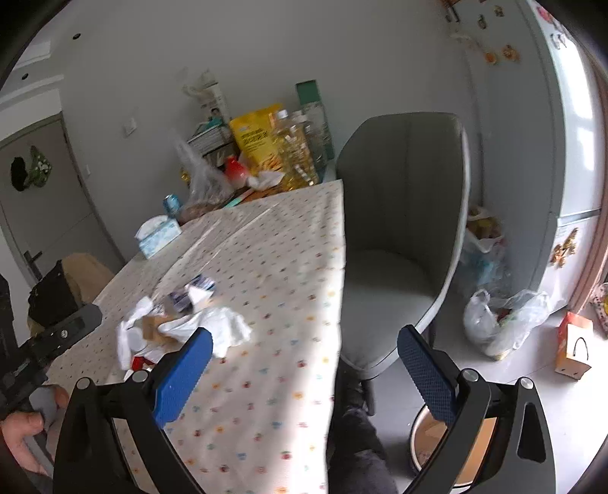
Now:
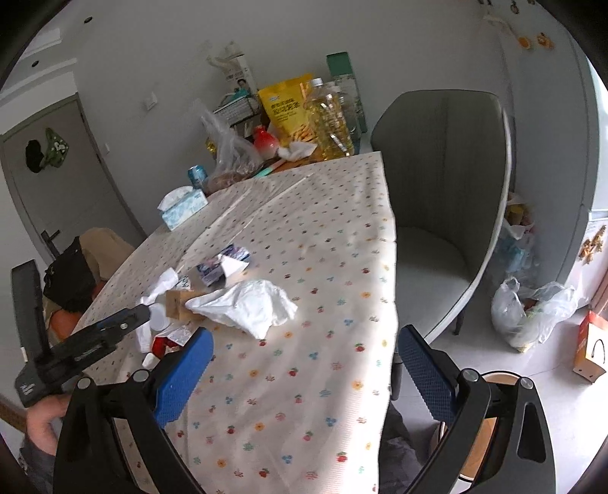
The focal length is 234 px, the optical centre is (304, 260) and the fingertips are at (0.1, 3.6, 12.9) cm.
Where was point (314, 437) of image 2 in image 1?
[263, 438]
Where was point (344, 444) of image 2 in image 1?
[288, 444]
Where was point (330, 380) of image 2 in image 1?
[276, 391]
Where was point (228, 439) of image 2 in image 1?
[195, 441]
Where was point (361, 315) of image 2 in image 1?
[304, 336]
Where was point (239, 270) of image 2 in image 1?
[205, 298]
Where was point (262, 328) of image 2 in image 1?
[222, 348]
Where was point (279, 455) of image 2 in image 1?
[235, 453]
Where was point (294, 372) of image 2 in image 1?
[248, 385]
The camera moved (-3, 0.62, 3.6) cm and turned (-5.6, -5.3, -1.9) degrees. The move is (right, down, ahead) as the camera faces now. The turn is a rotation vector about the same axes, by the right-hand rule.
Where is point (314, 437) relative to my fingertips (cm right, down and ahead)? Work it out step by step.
In image 1: (263, 438)
Lens distortion: too large to triangulate
Depth by eye ≈ 12.6 cm
Right of the camera ≈ 0.7 cm
Down from the camera ≈ 12.1 cm
Offset = (right, down, depth) - fingertips = (0.7, 12.1, 12.6) - (0.1, 3.6, 12.9) = (0.6, 8.5, -0.3) cm
Between the fingers? no
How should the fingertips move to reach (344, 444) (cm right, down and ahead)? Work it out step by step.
In image 1: (288, 444)
Lens distortion: too large to triangulate
Depth by eye ≈ 11.8 cm
Right of the camera ≈ 2.7 cm
Down from the camera ≈ 12.2 cm
Offset = (right, down, depth) - fingertips = (2.7, 12.2, 11.8) - (0.1, 3.6, 12.9) = (2.6, 8.6, -1.1) cm
Between the fingers? no
